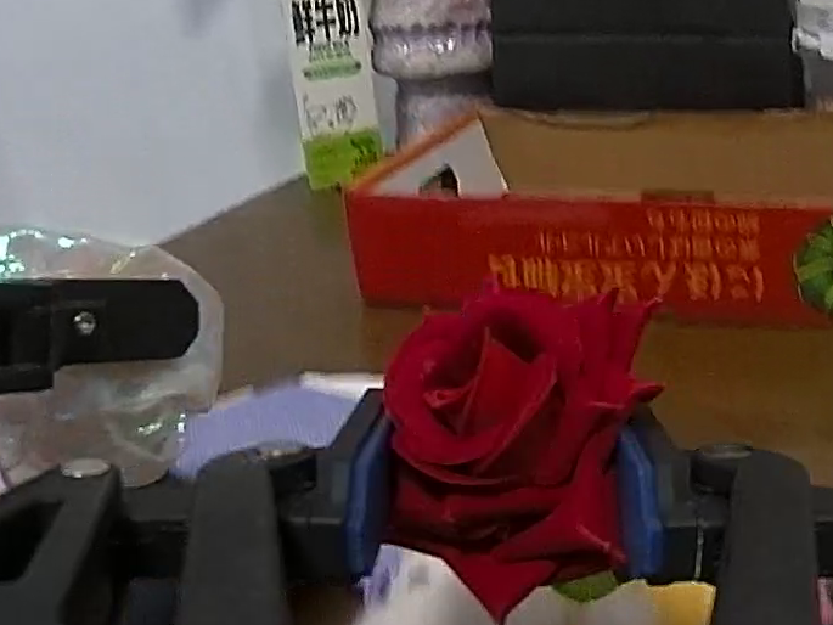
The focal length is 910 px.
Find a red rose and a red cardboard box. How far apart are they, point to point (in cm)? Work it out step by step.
Red rose: at (510, 398), depth ≈ 11.5 cm
Red cardboard box: at (746, 218), depth ≈ 45.2 cm
Offset across the image ≈ 12.4 cm
Depth offset = 45.2 - 11.5 = 33.7 cm
Total distance = √(offset across the image² + depth offset²) = √(12.4² + 33.7²) = 35.9 cm
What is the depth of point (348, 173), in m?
0.82
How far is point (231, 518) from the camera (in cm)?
8.1
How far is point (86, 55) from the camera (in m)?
1.13
